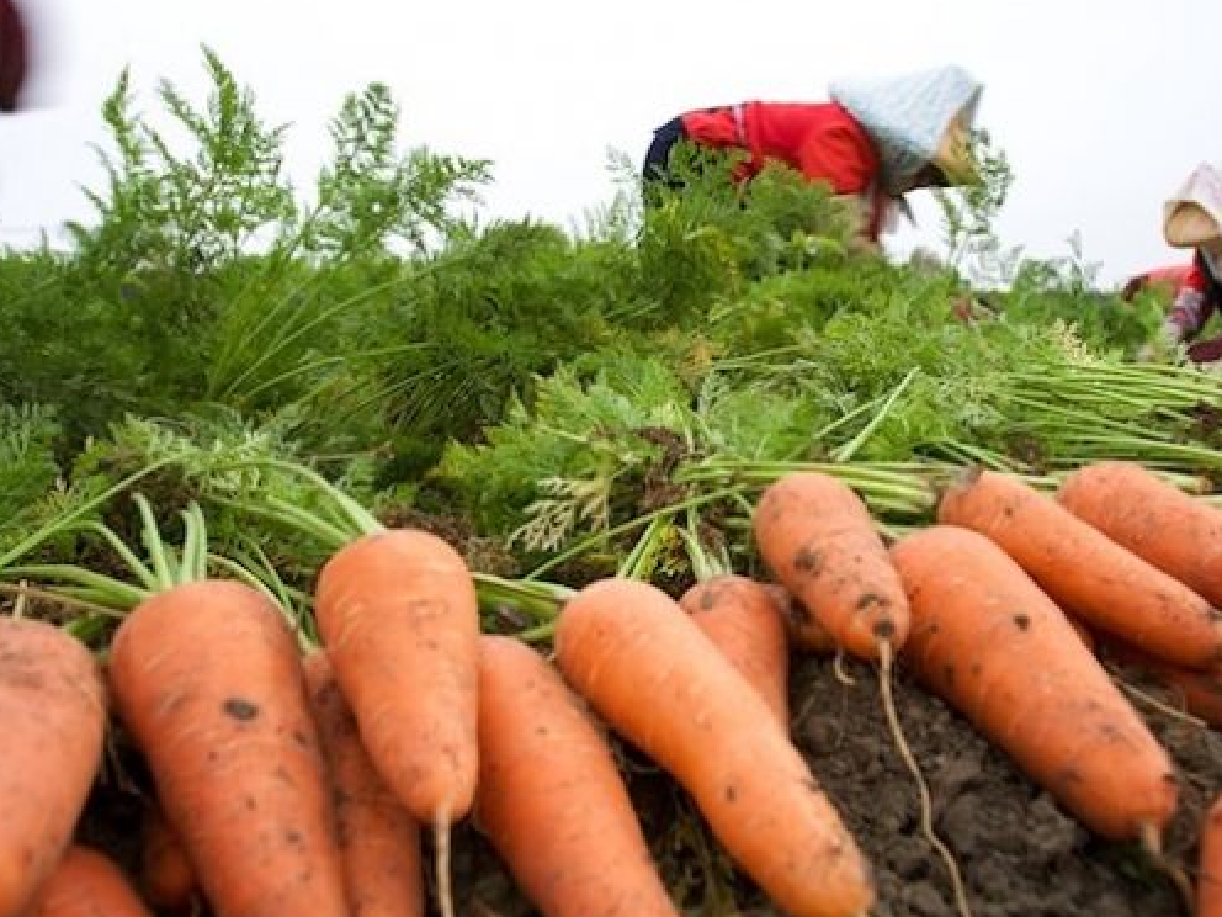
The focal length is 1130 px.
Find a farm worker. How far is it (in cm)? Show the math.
Location: (848, 139)
Edges: (646, 151), (971, 136)
Size in pixels = √((971 − 646)² + (151 − 136)²) = 325 px
Actual size ≈ 70.5 cm
Depth = focal length × actual size ÷ size in pixels = 1130 × 70.5 ÷ 325 = 245.1 cm
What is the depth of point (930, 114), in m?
2.401
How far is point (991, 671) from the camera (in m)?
0.775
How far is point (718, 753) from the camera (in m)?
0.712
